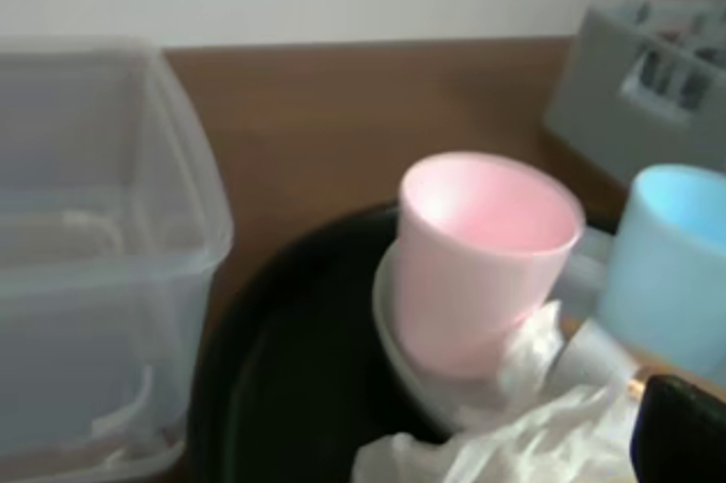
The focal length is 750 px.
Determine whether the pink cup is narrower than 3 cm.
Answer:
No.
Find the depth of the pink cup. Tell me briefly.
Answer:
Maybe 35.6 cm.
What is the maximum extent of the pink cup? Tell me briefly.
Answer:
Roughly 10.1 cm at its longest.
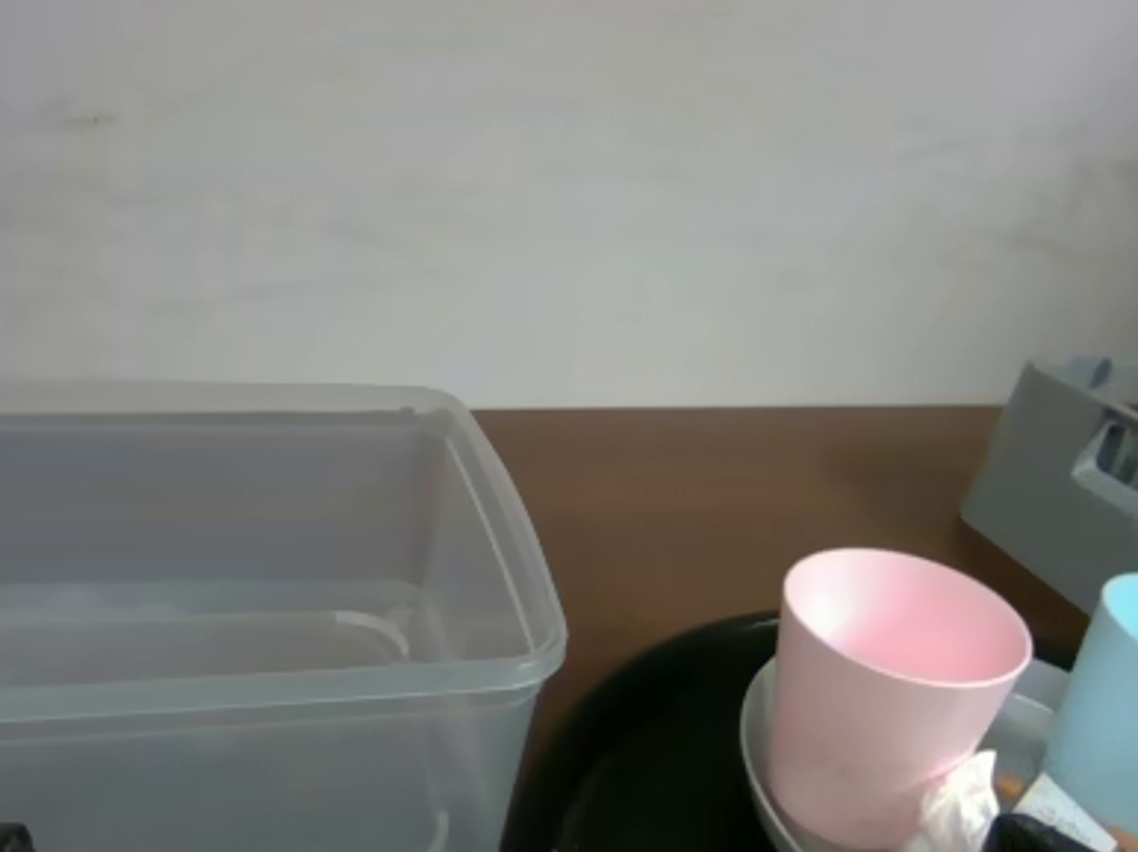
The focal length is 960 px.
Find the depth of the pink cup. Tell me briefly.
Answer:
Maybe 34.1 cm.
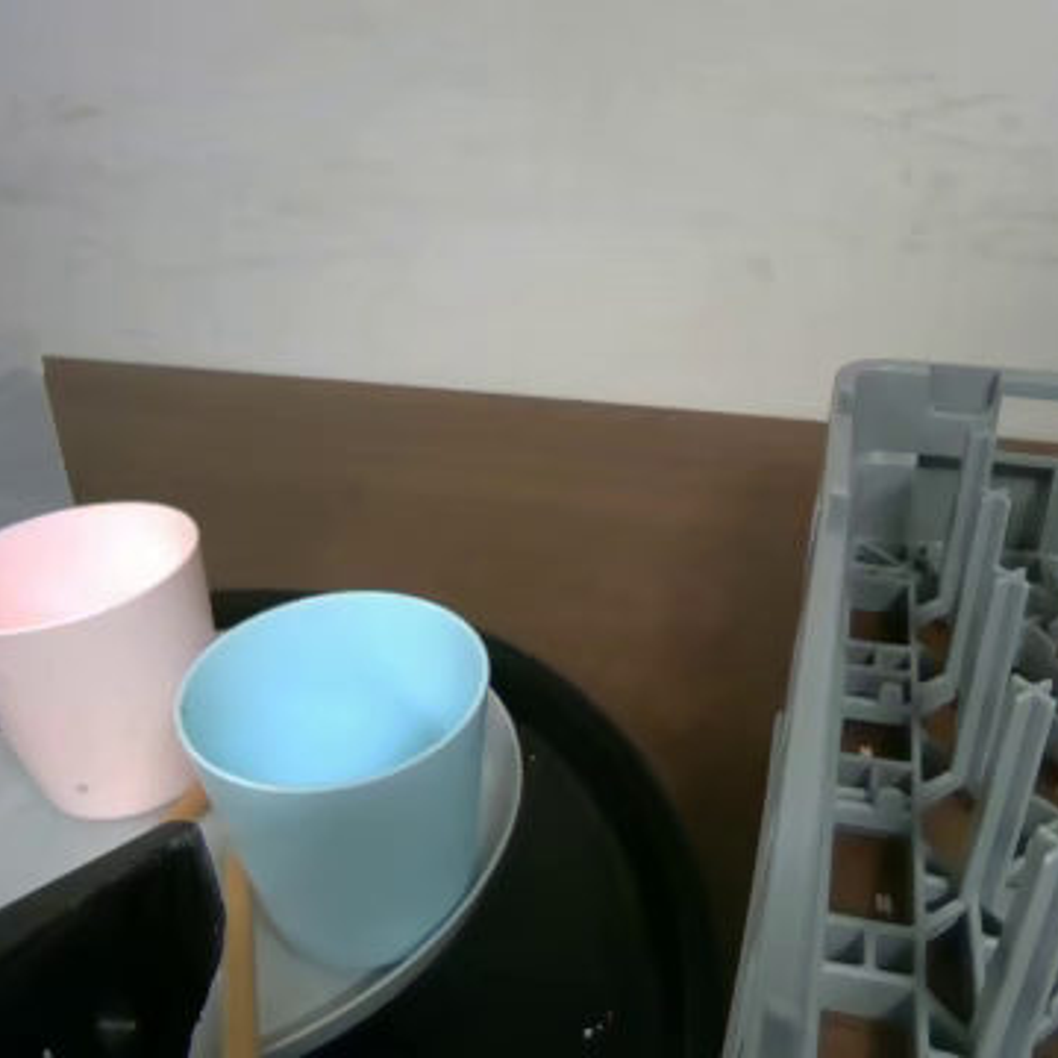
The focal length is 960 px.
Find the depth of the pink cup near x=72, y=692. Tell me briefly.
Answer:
Maybe 27.2 cm.
